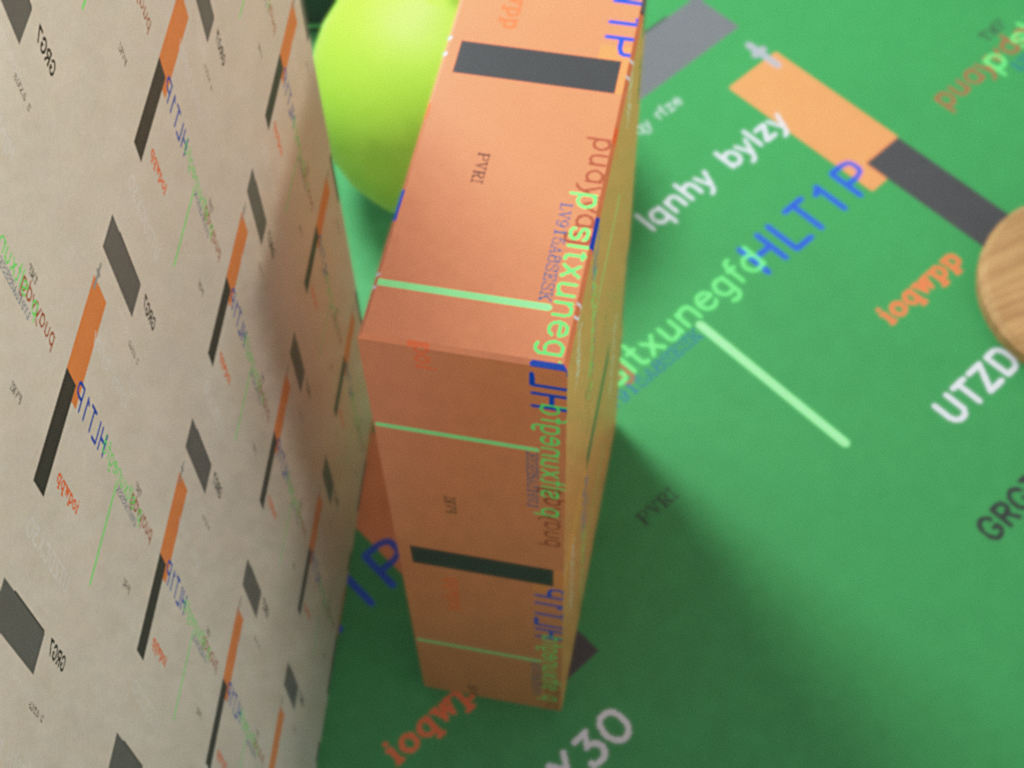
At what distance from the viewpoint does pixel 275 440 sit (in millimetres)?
311

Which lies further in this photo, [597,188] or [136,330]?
[597,188]

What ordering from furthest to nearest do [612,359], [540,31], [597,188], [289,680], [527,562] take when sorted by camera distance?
[612,359], [289,680], [527,562], [540,31], [597,188]

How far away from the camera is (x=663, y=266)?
46.5 centimetres

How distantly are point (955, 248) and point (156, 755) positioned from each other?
31.5cm

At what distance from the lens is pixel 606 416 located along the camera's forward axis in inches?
15.12

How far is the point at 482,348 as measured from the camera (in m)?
0.253

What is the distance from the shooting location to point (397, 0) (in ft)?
1.387

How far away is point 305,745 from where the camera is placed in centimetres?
36.6

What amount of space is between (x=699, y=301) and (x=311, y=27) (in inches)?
6.73

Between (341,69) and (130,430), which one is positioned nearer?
(130,430)

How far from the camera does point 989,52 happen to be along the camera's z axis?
0.510 metres

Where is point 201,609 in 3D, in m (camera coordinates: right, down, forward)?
(-0.054, 0.039, 0.262)

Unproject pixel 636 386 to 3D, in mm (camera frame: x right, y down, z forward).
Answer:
(37, 1, 442)

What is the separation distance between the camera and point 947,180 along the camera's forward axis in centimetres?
48.1

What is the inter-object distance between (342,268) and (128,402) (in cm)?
16.1

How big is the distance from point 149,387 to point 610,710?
7.97 inches
